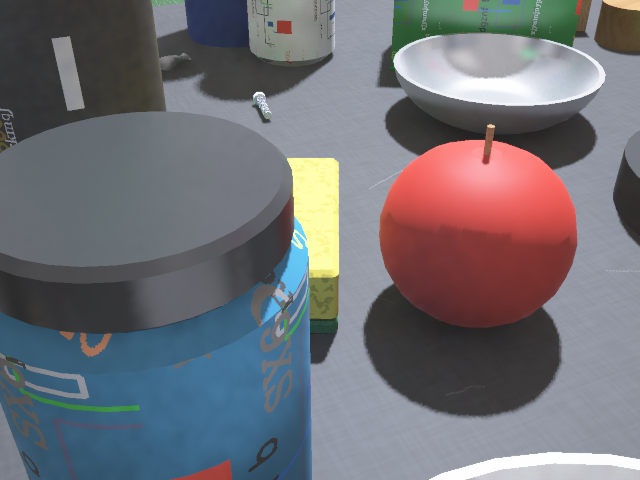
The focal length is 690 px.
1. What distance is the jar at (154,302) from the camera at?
12.0 centimetres.
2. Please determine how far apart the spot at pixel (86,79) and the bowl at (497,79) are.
28.3 centimetres.
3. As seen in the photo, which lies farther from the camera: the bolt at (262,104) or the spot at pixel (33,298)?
The bolt at (262,104).
